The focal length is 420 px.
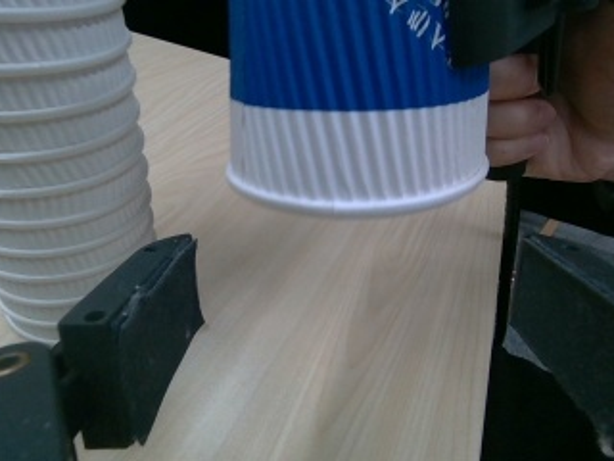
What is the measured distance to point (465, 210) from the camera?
35.5cm

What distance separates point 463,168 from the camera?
105 millimetres

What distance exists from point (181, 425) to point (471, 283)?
0.201 meters

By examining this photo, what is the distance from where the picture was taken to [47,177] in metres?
0.153

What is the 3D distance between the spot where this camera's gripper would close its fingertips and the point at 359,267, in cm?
16.9

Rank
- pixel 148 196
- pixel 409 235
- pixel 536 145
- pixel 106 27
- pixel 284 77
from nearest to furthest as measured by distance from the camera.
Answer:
1. pixel 284 77
2. pixel 106 27
3. pixel 536 145
4. pixel 148 196
5. pixel 409 235

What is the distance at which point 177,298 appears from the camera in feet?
0.277

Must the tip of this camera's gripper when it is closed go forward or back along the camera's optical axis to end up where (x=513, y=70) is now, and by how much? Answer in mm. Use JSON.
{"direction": "forward", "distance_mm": 40}

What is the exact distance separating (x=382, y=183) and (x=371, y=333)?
158mm

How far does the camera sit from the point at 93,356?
2.58 inches

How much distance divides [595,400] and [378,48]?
75mm

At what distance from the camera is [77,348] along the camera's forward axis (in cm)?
6.5

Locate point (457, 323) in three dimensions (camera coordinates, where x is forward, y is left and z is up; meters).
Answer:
(0.253, -0.092, -0.057)

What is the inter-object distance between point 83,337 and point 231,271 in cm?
19.9

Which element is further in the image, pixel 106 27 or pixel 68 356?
pixel 106 27

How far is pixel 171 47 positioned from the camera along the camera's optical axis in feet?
1.925

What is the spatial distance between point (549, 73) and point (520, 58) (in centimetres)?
1.8

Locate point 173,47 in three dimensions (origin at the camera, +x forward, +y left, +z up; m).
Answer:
(0.588, 0.187, 0.258)

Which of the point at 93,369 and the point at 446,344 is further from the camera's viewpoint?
the point at 446,344

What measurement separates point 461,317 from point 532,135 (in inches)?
4.87

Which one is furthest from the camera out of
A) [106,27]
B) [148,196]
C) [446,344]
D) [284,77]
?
[446,344]

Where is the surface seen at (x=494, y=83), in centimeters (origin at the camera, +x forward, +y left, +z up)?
(15.6, -7.1, 5.6)

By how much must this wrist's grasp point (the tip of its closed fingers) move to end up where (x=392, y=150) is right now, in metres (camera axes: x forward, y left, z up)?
(-0.018, -0.008, 0.026)

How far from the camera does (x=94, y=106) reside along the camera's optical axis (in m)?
0.149

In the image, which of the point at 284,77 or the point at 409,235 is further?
the point at 409,235

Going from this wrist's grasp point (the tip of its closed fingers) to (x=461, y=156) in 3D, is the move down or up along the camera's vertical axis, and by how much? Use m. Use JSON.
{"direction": "up", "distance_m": 0.026}

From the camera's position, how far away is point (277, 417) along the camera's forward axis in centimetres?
19.3
